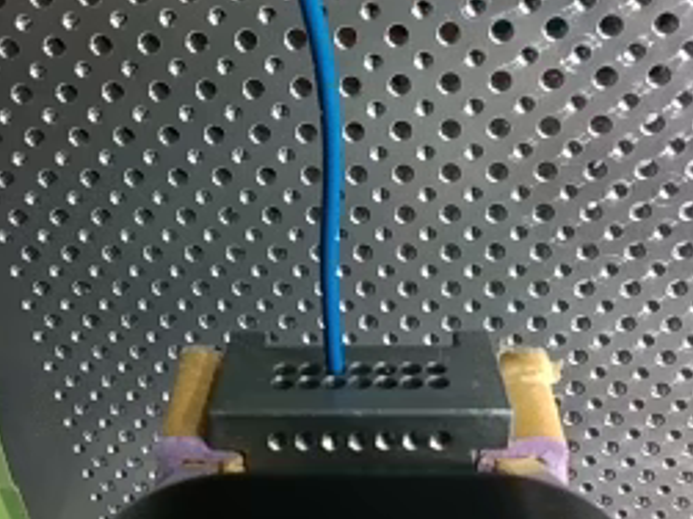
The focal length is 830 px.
- the perforated table at x=664, y=183 z-depth: 347 mm
- the spot at pixel x=62, y=227 z-depth: 392 mm
- 3D distance between the perforated table at x=664, y=183 and the spot at pixel x=484, y=310: 99 mm
- range the spot at pixel x=73, y=404 to the spot at pixel x=62, y=227: 115 mm
- the spot at pixel x=484, y=310 observed depth: 392 mm
- viewer distance to the spot at pixel x=614, y=437: 428 mm
